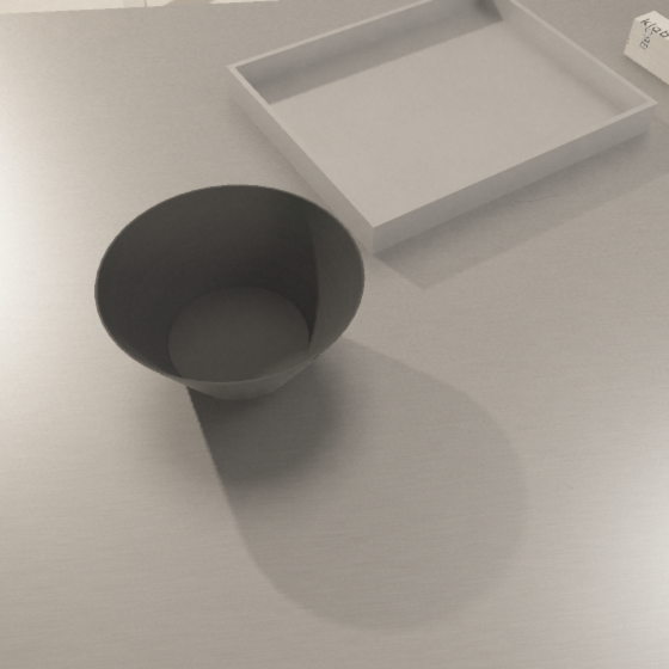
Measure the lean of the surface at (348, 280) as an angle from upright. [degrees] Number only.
28

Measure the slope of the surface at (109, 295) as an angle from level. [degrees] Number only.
63

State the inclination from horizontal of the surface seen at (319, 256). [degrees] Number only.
62

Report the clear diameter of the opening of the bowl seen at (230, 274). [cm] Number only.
12

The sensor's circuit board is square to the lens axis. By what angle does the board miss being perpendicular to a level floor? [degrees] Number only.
52

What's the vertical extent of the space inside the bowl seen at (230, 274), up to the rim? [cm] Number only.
5

